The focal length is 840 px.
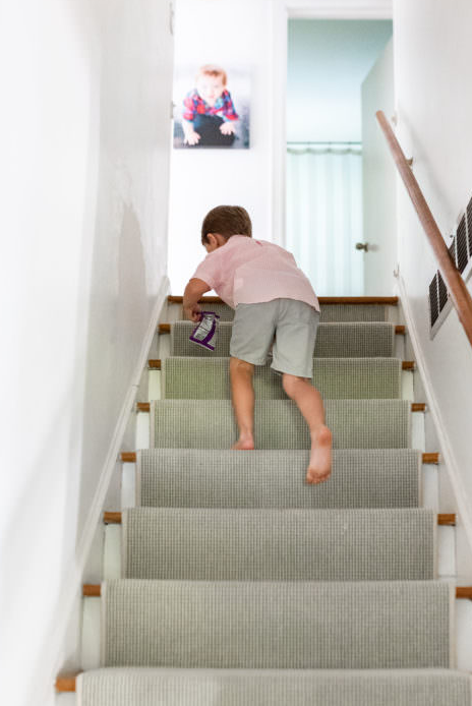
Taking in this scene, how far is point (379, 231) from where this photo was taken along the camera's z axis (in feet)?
14.2

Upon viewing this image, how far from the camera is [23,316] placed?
1522 millimetres

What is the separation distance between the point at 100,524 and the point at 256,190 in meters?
3.10

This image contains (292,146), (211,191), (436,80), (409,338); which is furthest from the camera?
(292,146)

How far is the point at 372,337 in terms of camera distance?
303 centimetres

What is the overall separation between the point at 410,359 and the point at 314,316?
457 millimetres

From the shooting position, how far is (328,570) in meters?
2.02

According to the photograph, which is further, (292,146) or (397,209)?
(292,146)

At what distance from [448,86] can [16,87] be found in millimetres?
1309

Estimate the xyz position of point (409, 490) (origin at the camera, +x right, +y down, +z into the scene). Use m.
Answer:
(0.48, 0.38, 2.28)

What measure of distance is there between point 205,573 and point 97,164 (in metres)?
1.06

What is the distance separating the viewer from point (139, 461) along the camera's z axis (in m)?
2.34

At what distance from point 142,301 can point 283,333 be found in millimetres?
583

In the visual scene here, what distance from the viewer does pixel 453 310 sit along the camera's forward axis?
222cm

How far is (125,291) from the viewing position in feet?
8.43

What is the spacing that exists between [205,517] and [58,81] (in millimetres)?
1056

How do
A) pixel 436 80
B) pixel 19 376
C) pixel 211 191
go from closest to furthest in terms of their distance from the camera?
pixel 19 376 < pixel 436 80 < pixel 211 191

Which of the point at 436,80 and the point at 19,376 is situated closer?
the point at 19,376

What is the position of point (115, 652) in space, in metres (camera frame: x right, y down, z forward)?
(-0.27, 0.66, 1.83)

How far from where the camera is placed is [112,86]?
236cm

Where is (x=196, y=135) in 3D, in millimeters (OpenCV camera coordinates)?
(-224, -1248, 4874)

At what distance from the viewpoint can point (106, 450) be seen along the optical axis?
2.21 metres

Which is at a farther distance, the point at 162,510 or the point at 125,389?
the point at 125,389
